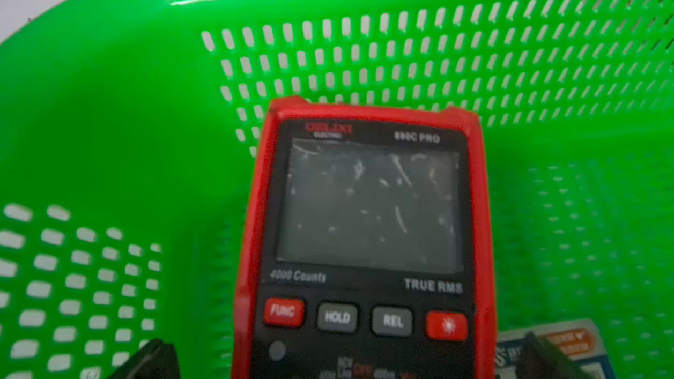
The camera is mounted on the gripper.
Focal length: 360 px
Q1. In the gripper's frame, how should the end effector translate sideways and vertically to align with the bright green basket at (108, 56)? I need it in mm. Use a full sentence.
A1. The in-plane displacement from the gripper axis to the bright green basket at (108, 56) amounts to 80 millimetres left and 60 millimetres up.

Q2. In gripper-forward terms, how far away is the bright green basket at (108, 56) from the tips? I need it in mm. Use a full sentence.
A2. The axial distance from the jaws to the bright green basket at (108, 56) is 57 millimetres.

